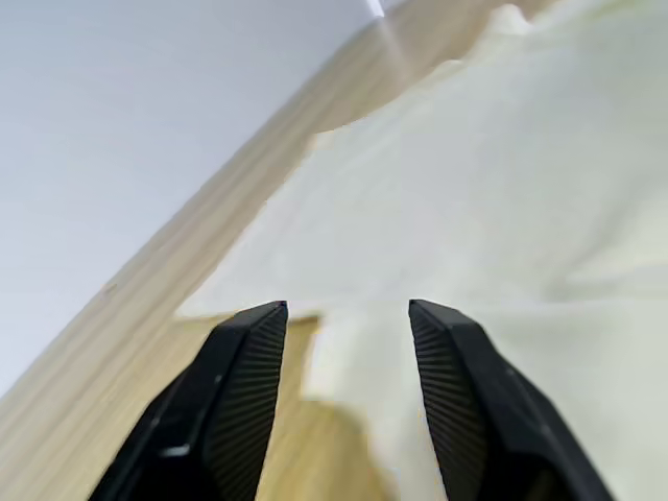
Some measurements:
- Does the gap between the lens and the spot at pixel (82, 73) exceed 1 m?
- No.
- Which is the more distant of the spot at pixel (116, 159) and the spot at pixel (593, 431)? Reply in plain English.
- I think the spot at pixel (116, 159).
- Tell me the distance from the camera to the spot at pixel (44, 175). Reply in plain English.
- Its depth is about 0.481 m.
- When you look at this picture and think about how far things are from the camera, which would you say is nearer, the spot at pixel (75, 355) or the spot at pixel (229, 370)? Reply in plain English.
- The spot at pixel (229, 370) is nearer the lens.
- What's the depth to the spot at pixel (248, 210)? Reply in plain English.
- It's about 0.414 m away.
